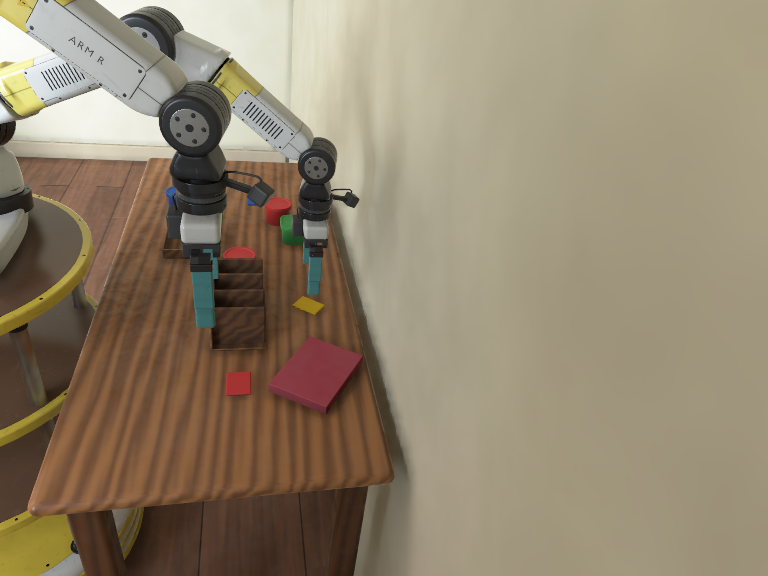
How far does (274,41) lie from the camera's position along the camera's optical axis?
3.34 m

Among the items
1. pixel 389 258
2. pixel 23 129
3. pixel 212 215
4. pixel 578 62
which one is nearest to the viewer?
pixel 578 62

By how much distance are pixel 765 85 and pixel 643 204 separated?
104 mm

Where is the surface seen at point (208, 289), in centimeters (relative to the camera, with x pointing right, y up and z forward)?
(-23.1, -0.2, 75.1)

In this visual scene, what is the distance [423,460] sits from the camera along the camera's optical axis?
0.88 m

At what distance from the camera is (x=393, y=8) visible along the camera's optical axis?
1.02 metres

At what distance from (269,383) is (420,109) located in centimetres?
54.7

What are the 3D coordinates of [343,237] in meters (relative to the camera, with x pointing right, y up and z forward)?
(-0.114, 0.142, 1.608)

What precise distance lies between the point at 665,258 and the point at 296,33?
309.6 cm

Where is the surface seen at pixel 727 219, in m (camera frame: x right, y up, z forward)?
(0.189, 0.038, 0.314)

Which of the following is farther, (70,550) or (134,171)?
(134,171)

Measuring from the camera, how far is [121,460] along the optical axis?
894 mm

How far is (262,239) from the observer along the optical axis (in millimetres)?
1500

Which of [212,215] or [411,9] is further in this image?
[411,9]

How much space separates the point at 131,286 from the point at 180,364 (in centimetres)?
29.2

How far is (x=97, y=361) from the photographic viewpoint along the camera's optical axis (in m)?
1.06

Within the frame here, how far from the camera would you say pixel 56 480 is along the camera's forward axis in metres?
0.85

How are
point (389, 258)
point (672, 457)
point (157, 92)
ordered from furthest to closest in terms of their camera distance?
point (389, 258) > point (157, 92) > point (672, 457)

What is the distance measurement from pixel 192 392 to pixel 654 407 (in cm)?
84.6

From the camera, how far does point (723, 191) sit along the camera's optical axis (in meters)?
0.32

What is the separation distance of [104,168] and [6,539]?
8.527 ft

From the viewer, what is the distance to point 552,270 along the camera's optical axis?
0.50 m

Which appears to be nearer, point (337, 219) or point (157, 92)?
point (157, 92)
